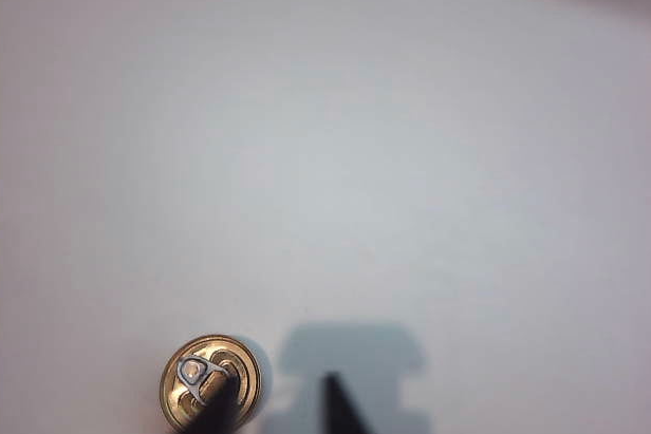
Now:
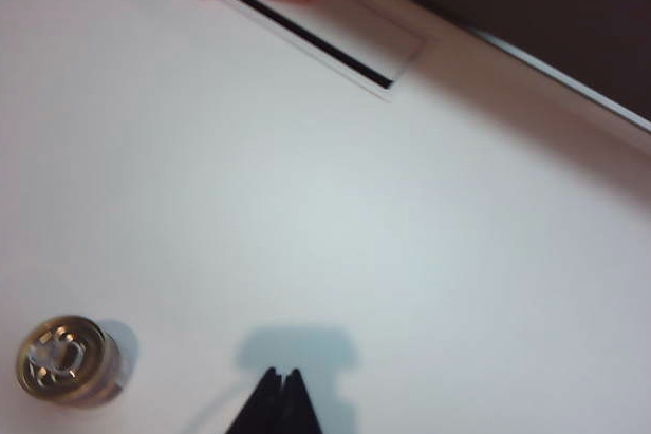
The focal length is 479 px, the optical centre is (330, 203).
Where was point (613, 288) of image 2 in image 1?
[480, 40]
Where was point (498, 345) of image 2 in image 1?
[358, 111]
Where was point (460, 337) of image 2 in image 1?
[316, 111]
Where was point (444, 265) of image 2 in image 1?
[293, 48]
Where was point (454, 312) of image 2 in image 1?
[309, 89]
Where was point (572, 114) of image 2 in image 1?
out of view
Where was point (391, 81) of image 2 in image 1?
out of view
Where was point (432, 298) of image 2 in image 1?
[283, 80]
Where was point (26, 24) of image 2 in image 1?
out of view
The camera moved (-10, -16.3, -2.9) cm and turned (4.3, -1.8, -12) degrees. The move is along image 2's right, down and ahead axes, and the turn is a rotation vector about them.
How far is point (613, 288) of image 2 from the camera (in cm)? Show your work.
Match in image 1: (480, 40)
Lens distortion: small
Corrected for the turn = (480, 40) rotated by (-4.3, 1.8, 12) degrees = (520, 113)
Shift in y = 113 − 288 = -175 px
Pixels from centre = 113 − 203 = -90 px
Depth = (focal length × move down − pixels from centre × move ahead) / shift = (479 × (-16.3) − (-90) × (-2.9)) / (-175) = (-7807.7 − 261) / (-175) = -8068.7 / (-175) = 46.1 cm
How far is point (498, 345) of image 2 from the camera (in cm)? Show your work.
Match in image 1: (358, 111)
Lens distortion: small
Corrected for the turn = (358, 111) rotated by (-4.3, 1.8, 12) degrees = (387, 157)
Shift in y = 157 − 345 = -188 px
Pixels from centre = 157 − 203 = -46 px
Depth = (focal length × move down − pixels from centre × move ahead) / shift = (479 × (-16.3) − (-46) × (-2.9)) / (-188) = (-7807.7 − 133.4) / (-188) = -7941.1 / (-188) = 42.2 cm
